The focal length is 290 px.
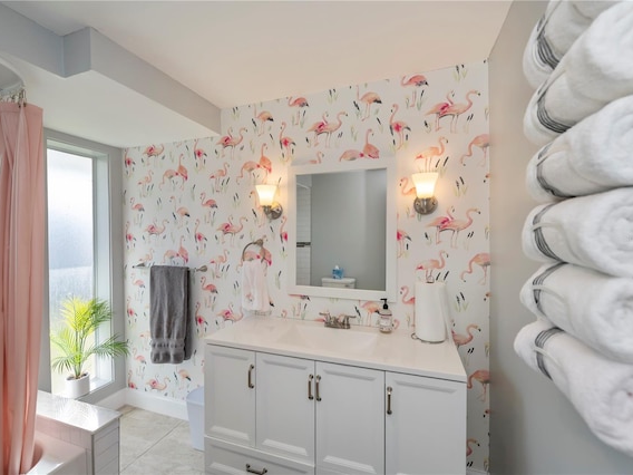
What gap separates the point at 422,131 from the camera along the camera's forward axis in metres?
1.83

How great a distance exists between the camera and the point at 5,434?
1.25 meters

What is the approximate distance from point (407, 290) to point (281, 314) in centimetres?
90

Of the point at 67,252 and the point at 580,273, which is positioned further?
the point at 67,252

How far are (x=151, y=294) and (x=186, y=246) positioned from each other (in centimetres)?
48

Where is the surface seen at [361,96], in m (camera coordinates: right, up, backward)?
(0.29, 0.93, -1.93)

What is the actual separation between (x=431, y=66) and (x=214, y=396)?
7.68ft

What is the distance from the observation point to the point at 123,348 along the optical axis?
8.03 ft

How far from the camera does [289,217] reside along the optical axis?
2.10 m

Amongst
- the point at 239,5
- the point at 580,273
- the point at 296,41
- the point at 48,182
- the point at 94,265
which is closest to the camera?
the point at 580,273

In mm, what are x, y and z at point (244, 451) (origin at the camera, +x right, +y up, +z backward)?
(-409, -1205, -1627)

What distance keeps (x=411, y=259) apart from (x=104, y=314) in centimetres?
245

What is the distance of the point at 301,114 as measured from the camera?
2.06m

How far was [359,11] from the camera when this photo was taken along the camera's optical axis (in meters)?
1.31

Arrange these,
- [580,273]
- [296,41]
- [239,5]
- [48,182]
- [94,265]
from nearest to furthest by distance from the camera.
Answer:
[580,273] → [239,5] → [296,41] → [48,182] → [94,265]

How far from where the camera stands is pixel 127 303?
256cm

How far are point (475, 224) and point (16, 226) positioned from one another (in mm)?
2301

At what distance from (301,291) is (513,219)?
4.30ft

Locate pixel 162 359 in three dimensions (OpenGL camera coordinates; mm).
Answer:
(-1221, -963, -2247)

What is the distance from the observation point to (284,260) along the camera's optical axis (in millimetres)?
2117

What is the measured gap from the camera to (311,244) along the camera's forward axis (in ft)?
6.75

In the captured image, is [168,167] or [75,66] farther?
[168,167]
